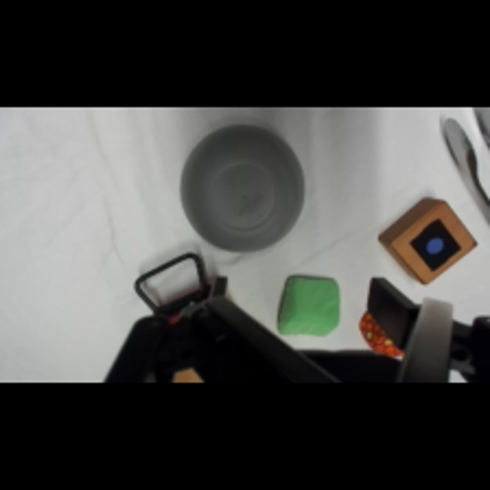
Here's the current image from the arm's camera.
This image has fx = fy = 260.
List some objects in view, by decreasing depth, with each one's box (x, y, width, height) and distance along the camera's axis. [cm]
1. red patterned object: [361, 313, 41, 46], 40.8 cm
2. green block: [278, 278, 61, 59], 38.3 cm
3. wooden block: [378, 199, 99, 85], 36.0 cm
4. gray bowl: [182, 125, 122, 127], 31.0 cm

